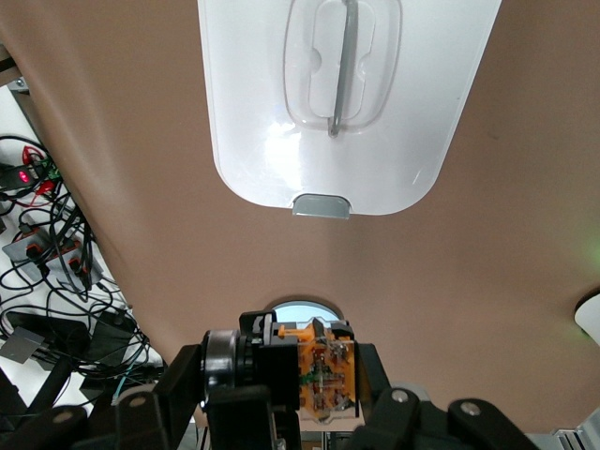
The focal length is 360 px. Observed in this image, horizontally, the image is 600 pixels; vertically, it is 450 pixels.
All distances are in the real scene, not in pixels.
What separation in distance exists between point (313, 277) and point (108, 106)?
0.454 meters

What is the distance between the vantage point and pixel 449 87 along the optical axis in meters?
0.320

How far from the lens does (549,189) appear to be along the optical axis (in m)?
0.561

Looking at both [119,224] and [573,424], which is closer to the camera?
[119,224]

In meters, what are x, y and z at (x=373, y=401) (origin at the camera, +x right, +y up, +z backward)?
(0.023, -0.057, -0.117)

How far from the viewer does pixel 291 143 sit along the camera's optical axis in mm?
363

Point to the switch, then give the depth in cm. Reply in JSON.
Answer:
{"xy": [300, 375], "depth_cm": 14.5}

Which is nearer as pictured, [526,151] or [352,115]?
[352,115]

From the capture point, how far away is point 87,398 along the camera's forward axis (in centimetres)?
106.3

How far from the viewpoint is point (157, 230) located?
65.4 centimetres

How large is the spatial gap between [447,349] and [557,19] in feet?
2.275

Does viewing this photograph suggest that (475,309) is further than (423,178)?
Yes

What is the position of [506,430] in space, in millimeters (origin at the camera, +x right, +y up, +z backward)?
(53, -53, -93)

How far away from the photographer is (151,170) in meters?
0.571

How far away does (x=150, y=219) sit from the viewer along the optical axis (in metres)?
0.638

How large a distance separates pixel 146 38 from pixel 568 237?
724mm

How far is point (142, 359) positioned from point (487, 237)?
0.879 meters

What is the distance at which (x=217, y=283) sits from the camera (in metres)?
0.743
